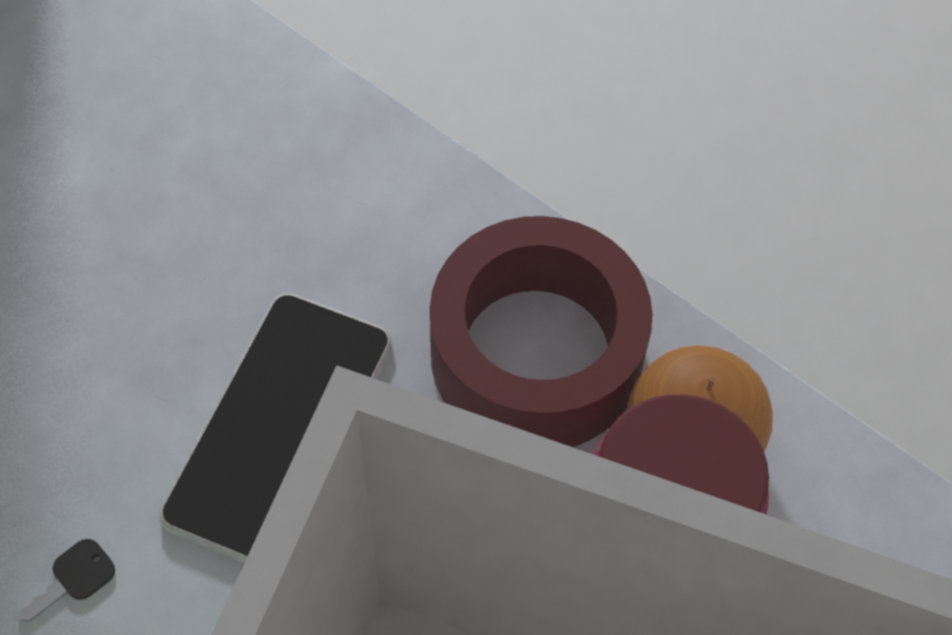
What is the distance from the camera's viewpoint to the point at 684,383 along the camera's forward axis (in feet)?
2.45

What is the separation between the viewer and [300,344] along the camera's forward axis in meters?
0.82

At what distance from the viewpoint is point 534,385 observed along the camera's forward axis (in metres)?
0.76

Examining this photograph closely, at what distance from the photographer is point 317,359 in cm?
81.2

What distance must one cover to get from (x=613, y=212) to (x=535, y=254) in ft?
3.33

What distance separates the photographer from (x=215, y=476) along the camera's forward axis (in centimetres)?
78.1

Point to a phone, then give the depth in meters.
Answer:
[265, 421], 0.795 meters

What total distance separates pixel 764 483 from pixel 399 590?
18.5 cm

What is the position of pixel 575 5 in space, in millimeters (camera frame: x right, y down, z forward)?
(123, -386, 1954)

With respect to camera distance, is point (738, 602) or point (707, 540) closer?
point (707, 540)

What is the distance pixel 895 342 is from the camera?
5.702 feet

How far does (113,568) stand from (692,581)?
30.9 centimetres

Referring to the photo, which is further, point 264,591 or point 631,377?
point 631,377

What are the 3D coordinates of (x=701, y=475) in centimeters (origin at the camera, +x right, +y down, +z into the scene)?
(9.3, 6.5, 65.1)

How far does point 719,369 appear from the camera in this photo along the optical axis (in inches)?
29.57

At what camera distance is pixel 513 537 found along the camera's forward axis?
619 millimetres

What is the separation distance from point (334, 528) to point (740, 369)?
0.807 feet

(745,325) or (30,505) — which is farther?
(745,325)
